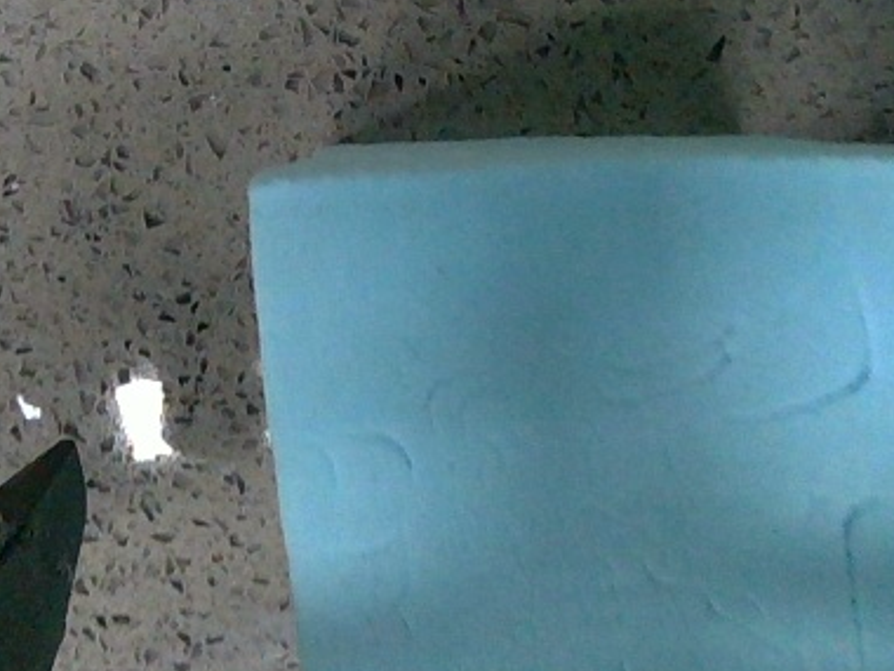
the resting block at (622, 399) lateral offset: 1.2 cm right
